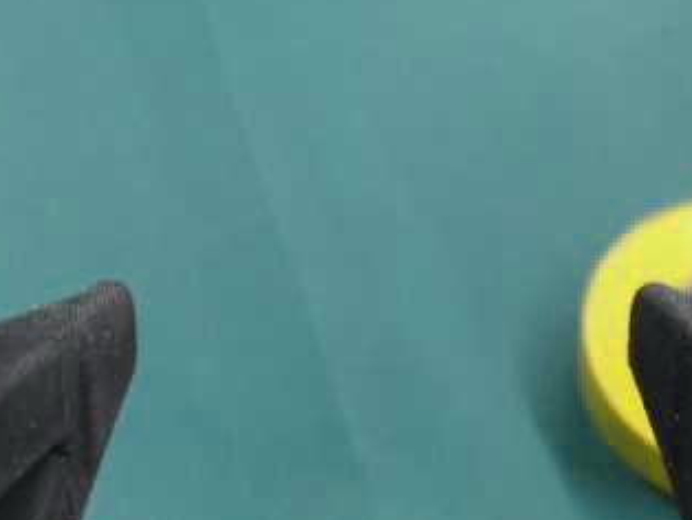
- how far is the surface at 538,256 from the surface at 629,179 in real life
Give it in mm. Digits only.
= 34
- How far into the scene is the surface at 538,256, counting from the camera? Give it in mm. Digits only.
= 361
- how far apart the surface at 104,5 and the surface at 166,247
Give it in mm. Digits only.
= 89
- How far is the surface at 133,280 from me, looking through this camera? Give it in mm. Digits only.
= 363
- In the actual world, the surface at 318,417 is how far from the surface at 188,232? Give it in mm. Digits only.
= 65
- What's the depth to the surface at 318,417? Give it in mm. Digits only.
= 339
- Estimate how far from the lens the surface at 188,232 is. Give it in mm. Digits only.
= 370
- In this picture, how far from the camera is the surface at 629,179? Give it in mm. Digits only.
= 373
